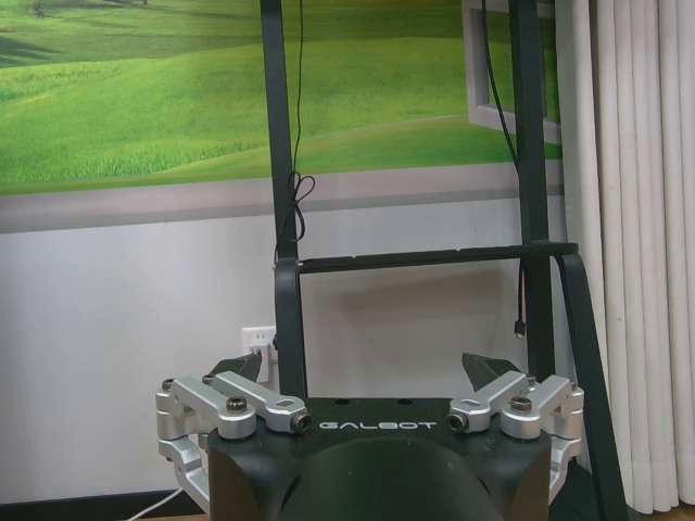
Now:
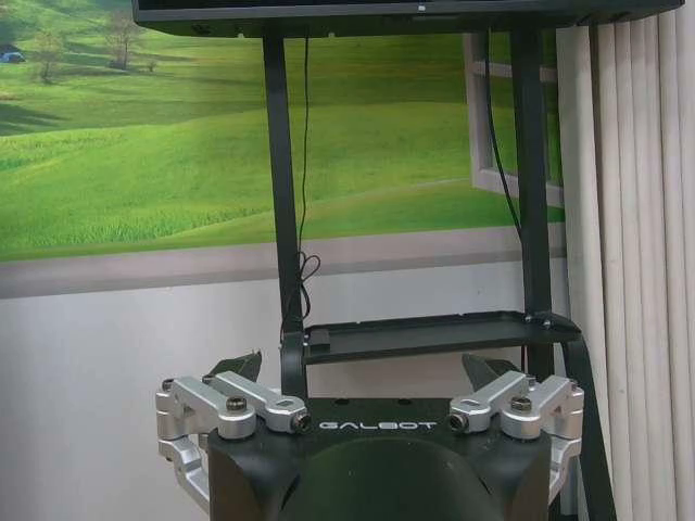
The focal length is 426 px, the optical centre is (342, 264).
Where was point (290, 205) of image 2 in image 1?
[285, 129]
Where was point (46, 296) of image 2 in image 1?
[38, 232]
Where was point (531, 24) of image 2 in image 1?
out of view
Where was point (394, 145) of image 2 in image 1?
[390, 81]
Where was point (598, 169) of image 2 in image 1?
[596, 98]
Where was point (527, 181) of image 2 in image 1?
[523, 110]
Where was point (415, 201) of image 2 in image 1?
[411, 137]
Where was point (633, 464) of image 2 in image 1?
[631, 394]
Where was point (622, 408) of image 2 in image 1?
[620, 338]
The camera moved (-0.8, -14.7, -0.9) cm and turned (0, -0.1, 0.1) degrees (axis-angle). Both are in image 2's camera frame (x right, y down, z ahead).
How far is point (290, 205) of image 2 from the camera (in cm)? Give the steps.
Match in image 1: (285, 129)
Lens distortion: small
Corrected for the turn = (285, 129) rotated by (0, 0.1, -0.1) degrees = (286, 129)
Parallax in y = 129 - 205 = -76 px
Pixels from centre = 129 - 264 = -135 px
Depth = (focal length * move down - pixels from centre * move ahead) / parallax = (426 * (-14.7) - (-135) * (-0.9)) / (-76) = (-6262.2 - 121.5) / (-76) = -6383.7 / (-76) = 84.0 cm
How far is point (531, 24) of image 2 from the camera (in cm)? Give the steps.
Match in image 1: out of view, so can't triangulate
Estimated depth ≈ 78.7 cm
